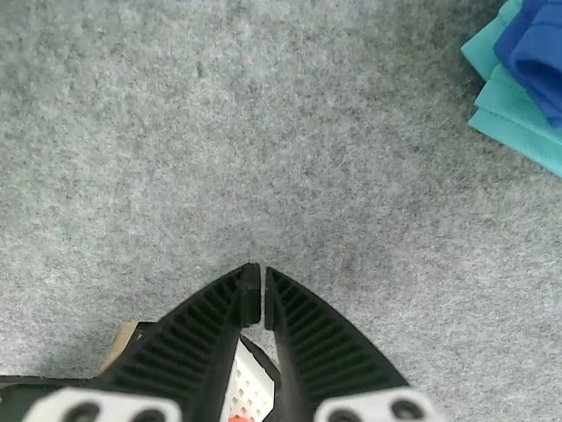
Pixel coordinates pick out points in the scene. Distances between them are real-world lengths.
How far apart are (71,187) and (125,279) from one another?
0.06 meters

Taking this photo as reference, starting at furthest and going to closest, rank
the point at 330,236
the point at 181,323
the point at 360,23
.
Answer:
the point at 330,236 > the point at 360,23 > the point at 181,323

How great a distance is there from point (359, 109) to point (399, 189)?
0.161ft

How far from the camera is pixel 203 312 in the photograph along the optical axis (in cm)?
10.8

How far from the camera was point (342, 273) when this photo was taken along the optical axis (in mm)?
237

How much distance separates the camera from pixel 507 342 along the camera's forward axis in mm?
257

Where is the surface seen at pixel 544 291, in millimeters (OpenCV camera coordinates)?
(154, 48, 239)

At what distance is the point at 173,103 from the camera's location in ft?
0.64

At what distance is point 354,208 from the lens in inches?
8.59

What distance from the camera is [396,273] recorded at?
0.24 metres

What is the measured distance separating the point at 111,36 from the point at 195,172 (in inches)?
2.89

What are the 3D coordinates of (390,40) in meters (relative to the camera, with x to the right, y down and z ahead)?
(0.046, -0.078, 0.181)

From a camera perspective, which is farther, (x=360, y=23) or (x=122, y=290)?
(x=122, y=290)

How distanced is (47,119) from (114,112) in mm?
35

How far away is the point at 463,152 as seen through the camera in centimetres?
20.3

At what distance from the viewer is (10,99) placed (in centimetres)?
19.6

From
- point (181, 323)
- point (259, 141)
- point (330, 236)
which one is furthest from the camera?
point (330, 236)

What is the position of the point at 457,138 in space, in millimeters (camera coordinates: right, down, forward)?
(84, -37, 200)

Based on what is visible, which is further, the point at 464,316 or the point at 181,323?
the point at 464,316

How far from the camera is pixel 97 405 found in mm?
70

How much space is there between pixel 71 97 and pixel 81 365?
18.4 centimetres

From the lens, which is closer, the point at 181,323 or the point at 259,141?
the point at 181,323

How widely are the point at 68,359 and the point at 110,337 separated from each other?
0.04m
